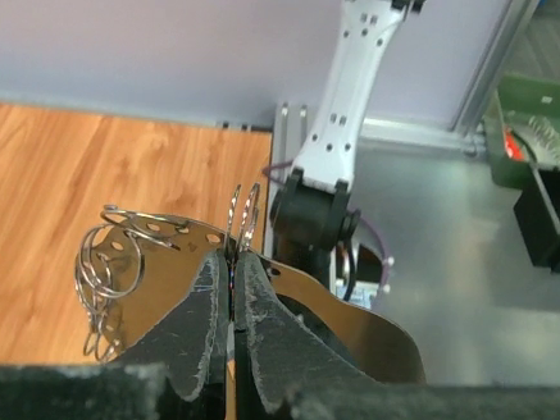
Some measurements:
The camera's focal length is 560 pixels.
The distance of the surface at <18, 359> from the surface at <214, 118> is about 49.4 centimeters.
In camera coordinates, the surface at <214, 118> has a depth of 91.0 centimeters.
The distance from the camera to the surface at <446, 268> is 71.3 centimeters.
